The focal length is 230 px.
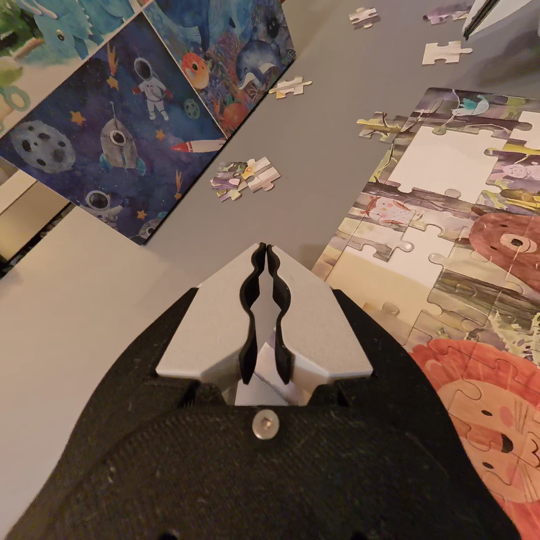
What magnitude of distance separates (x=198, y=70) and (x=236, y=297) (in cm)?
24.1

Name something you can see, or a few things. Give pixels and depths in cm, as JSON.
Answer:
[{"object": "puzzle box", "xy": [102, 131], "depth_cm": 17.9}, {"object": "partly built animal puzzle", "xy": [438, 263], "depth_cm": 15.6}]

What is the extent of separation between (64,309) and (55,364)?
0.166ft

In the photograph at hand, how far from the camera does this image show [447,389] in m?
0.128

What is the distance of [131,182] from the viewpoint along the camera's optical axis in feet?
0.665

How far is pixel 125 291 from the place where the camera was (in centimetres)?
21.2

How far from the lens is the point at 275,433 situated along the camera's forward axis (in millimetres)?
51

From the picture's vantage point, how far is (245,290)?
0.097 meters

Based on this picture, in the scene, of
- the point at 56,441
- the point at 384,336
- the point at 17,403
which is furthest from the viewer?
the point at 17,403

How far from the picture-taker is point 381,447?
0.153 ft

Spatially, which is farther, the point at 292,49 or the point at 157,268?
the point at 292,49

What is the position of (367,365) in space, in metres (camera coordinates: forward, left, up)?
(0.067, -0.029, -0.028)

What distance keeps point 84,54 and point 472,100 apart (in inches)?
12.31

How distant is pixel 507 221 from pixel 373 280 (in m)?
0.098

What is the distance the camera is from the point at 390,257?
16.5cm

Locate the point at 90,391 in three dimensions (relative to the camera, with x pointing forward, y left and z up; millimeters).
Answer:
(181, 144, -97)

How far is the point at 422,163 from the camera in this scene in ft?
0.617

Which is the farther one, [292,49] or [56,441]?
[292,49]
